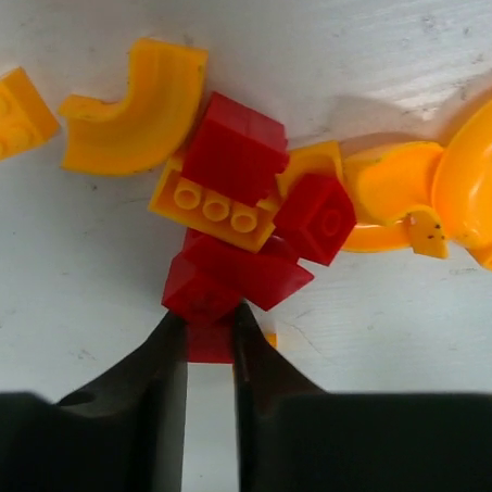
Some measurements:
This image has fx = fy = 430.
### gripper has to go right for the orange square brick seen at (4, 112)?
No.

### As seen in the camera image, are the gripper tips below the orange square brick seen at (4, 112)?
Yes.

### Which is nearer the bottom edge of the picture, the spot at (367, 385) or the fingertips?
The spot at (367, 385).

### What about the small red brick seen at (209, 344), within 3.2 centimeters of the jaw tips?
Yes.

